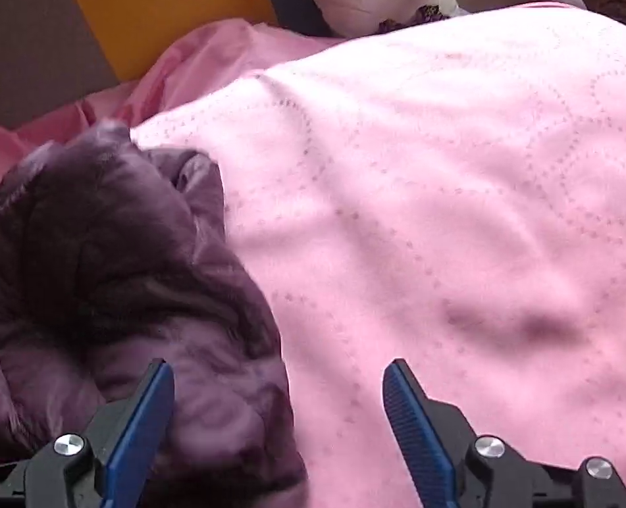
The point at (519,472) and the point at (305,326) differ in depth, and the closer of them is the point at (519,472).
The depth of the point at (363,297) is 20.8 cm.
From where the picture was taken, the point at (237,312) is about 17.2 cm away.
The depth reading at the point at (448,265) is 20.7 cm.
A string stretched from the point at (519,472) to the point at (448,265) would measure 14.9 cm.
